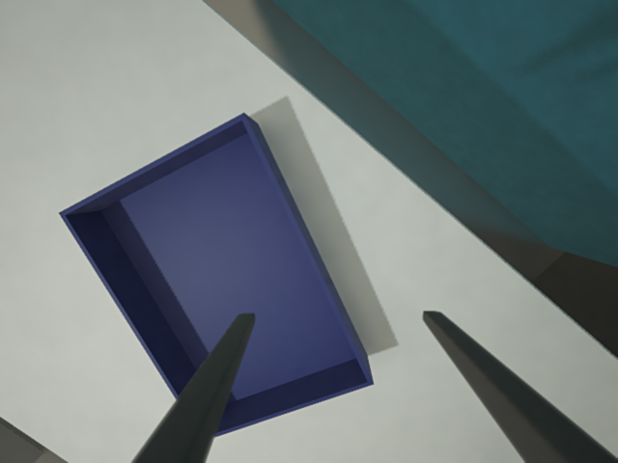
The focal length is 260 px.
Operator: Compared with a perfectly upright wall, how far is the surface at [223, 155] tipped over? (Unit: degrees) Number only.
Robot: 90
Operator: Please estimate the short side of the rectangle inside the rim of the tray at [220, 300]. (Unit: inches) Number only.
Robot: 7
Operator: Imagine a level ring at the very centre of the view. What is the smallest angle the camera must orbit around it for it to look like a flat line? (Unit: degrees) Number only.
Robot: 78
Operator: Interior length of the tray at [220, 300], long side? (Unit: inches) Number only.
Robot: 10
